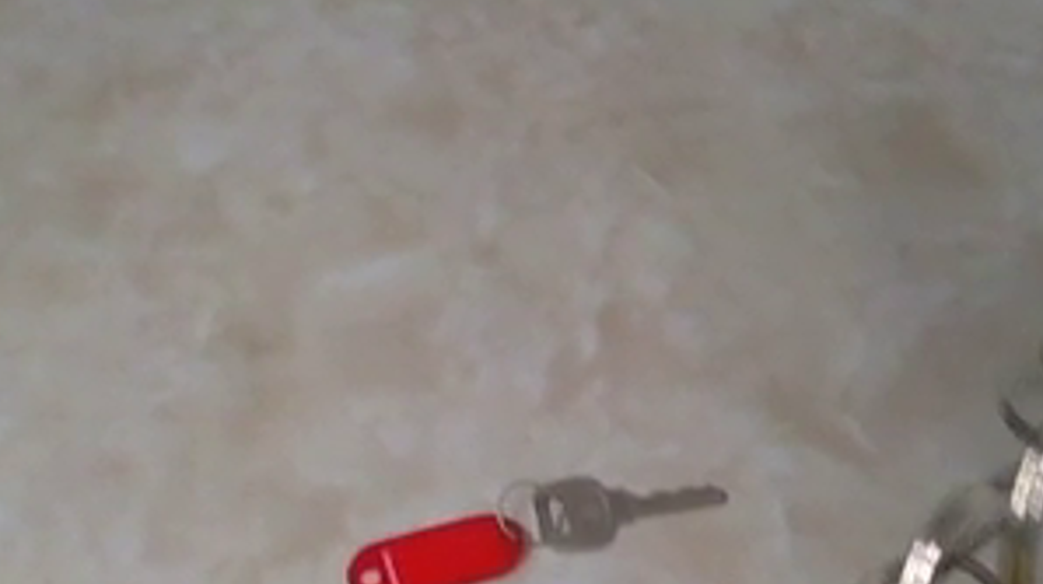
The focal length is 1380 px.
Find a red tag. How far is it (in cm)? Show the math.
Location: (411, 568)
Edge pixels: (352, 582), (522, 538)
Size in the image = √((522 − 352)² + (582 − 538)²) = 176 px
True size ≈ 4.7 cm
Depth = focal length × true size / size in the image = 1380 × 4.7 / 176 = 36.9 cm
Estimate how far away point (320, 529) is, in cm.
38.5
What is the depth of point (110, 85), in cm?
53.6
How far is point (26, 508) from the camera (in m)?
0.394
